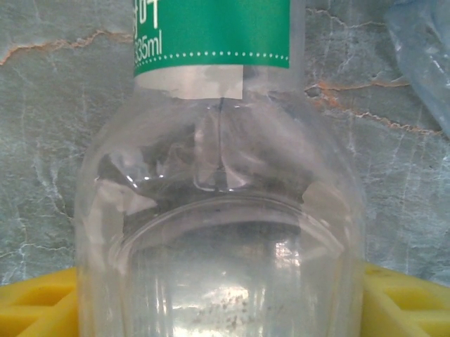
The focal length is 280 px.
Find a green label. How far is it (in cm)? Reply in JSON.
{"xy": [177, 31], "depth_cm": 7.5}
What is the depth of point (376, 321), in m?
0.061
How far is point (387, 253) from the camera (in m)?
0.110
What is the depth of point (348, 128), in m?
0.098
